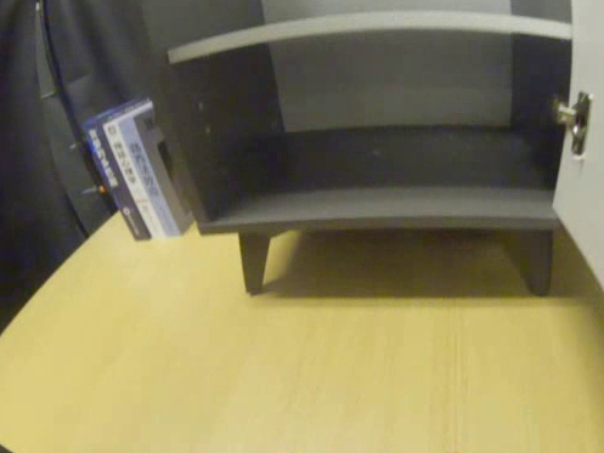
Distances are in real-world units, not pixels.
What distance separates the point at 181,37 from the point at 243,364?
382 mm

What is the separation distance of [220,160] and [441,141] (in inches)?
12.40

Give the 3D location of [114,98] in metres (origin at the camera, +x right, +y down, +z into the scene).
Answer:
(-0.489, -0.402, 0.906)

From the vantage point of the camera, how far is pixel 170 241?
2.095ft

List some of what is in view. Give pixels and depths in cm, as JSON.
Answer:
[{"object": "blue-and-white box", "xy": [136, 166], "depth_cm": 59.2}, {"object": "wooden table", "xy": [317, 369], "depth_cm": 36.2}, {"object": "dark cabinet", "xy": [365, 207], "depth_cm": 39.5}]

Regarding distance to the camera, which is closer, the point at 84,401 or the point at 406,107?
the point at 84,401

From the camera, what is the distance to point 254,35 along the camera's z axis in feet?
0.999

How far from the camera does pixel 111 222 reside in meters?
0.768

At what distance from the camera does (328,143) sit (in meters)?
0.602

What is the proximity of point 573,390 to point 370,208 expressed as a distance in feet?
0.931

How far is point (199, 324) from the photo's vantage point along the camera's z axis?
0.450 m

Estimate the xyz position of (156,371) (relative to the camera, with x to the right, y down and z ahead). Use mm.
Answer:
(-171, 174, 401)

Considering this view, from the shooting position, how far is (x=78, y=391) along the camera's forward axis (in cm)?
39.7

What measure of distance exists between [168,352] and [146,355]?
0.105 feet

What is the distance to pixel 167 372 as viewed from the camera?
39.6cm

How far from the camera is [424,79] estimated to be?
593 millimetres

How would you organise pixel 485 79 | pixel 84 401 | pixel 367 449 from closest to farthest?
pixel 367 449
pixel 84 401
pixel 485 79

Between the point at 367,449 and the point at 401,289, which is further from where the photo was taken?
the point at 401,289
